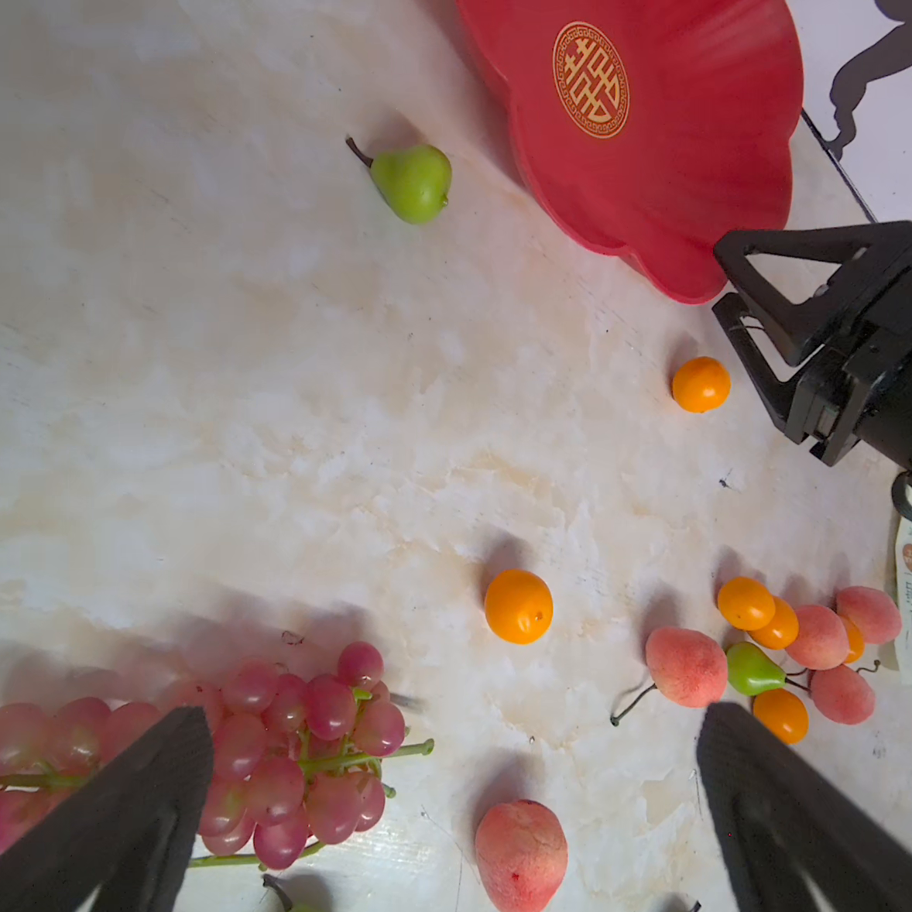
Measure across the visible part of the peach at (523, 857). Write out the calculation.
Physical span ≈ 4.2 cm
Edge pixels: (478, 867), (567, 849)
Span in pixels = √((567 − 478)² + (867 − 849)²) = 91 px
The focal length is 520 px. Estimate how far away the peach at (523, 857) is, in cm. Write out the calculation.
Depth = focal length × physical span / span in pixels = 520 × 4.2 / 91 = 24.0 cm
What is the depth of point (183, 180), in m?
0.195
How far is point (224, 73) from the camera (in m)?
0.203
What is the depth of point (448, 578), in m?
0.250
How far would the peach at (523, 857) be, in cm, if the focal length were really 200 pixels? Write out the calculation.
Depth = focal length × physical span / span in pixels = 200 × 4.2 / 91 = 9.2 cm
